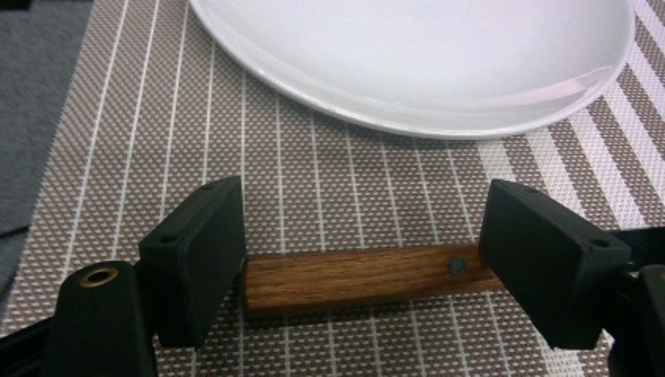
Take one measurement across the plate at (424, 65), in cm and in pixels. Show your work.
Actual size ≈ 14.1 cm
Edges: (248, 69), (620, 69)
Apparent size = 620 - 248 = 372 px
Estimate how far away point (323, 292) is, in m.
0.095
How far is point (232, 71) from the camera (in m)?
0.137
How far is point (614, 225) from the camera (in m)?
0.124
